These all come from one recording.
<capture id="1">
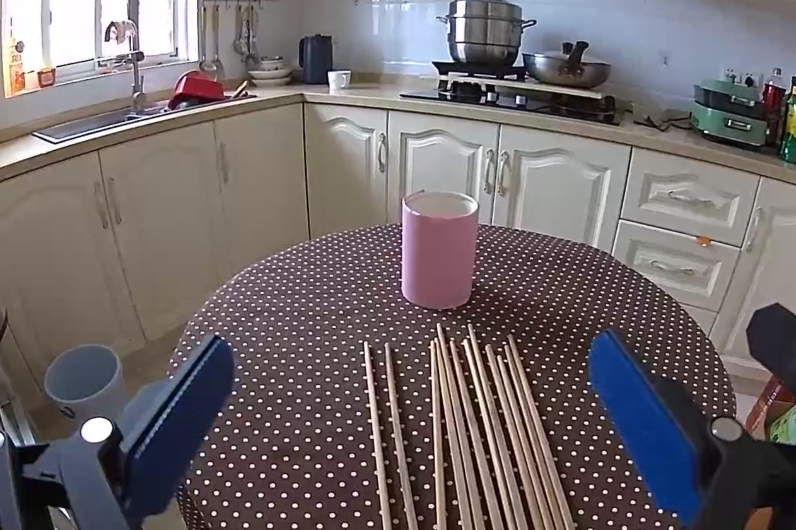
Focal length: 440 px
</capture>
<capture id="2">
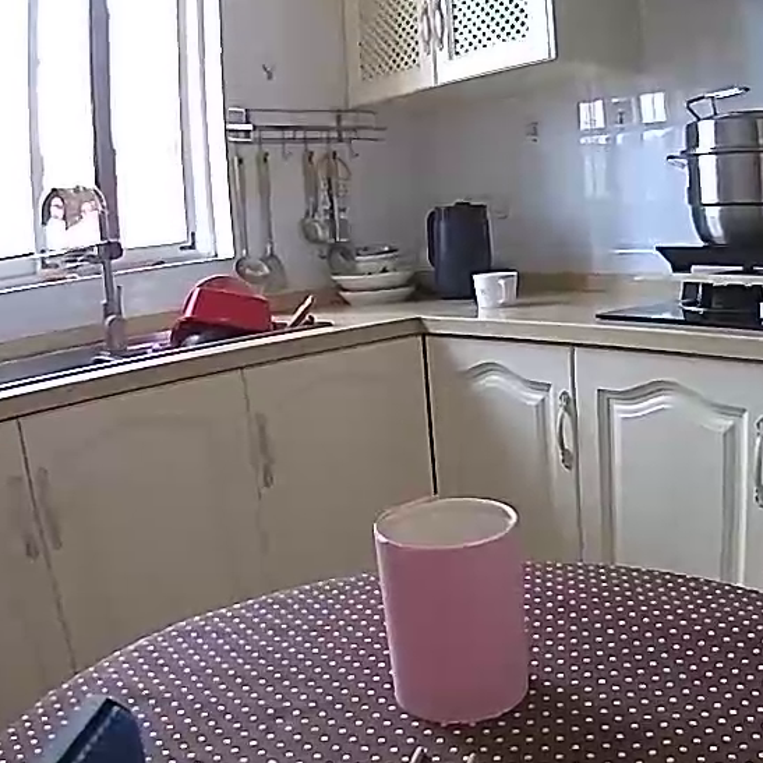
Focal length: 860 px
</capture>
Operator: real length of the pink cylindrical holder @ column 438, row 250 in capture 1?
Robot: 0.134 m
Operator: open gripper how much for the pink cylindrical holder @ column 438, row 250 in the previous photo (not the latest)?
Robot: 0.080 m
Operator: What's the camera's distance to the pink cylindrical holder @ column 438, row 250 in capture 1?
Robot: 0.448 m
